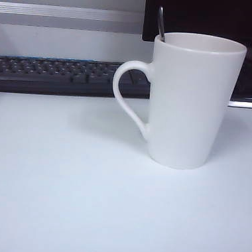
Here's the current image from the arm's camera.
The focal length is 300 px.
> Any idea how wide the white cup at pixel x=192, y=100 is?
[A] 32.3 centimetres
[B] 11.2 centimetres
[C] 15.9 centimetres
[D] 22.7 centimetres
[B]
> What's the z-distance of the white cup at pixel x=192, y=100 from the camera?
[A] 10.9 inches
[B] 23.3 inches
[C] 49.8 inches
[A]
